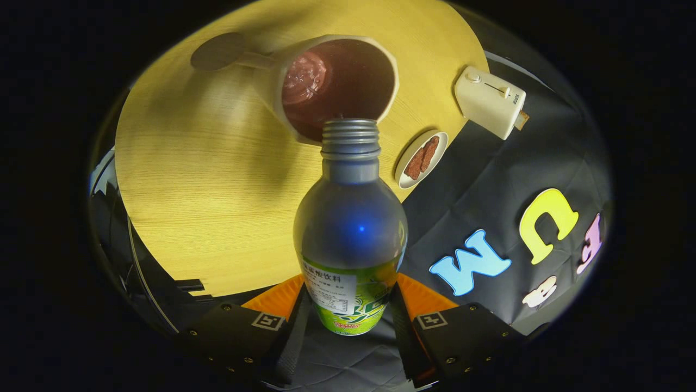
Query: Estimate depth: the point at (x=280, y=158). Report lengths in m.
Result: about 0.234 metres
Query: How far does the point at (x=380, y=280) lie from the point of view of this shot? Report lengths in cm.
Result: about 8.8 centimetres
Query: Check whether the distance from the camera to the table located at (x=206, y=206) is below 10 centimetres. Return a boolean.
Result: false
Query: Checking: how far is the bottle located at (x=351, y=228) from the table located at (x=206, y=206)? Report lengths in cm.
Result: about 26.0 centimetres
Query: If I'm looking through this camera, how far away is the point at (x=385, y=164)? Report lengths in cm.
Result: about 39.6 centimetres
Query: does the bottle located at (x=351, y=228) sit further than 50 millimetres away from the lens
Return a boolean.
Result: true
